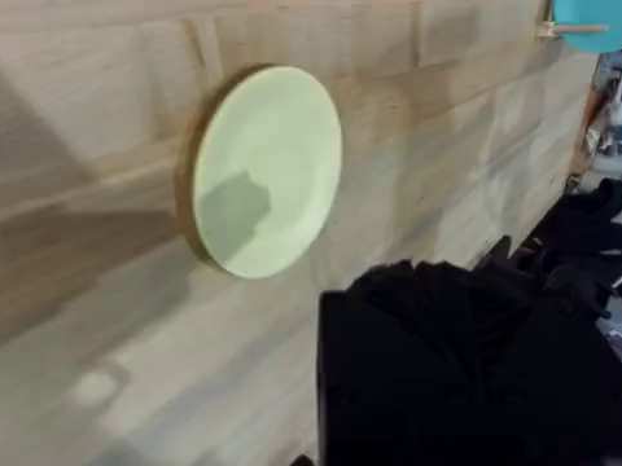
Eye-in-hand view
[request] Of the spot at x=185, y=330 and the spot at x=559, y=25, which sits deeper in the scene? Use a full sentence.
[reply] In this photo, of the spot at x=185, y=330 and the spot at x=559, y=25, the more distant one is the spot at x=559, y=25.
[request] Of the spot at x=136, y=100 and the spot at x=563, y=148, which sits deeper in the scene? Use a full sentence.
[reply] In this photo, of the spot at x=136, y=100 and the spot at x=563, y=148, the more distant one is the spot at x=563, y=148.
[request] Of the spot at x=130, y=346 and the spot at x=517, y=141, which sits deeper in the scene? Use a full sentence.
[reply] In this photo, of the spot at x=130, y=346 and the spot at x=517, y=141, the more distant one is the spot at x=517, y=141.
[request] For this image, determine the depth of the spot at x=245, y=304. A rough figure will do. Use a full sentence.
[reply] The spot at x=245, y=304 sits 0.28 m from the camera.
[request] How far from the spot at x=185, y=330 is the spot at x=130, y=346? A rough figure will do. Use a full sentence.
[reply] Measured in 3D, the distance from the spot at x=130, y=346 to the spot at x=185, y=330 is 0.03 m.
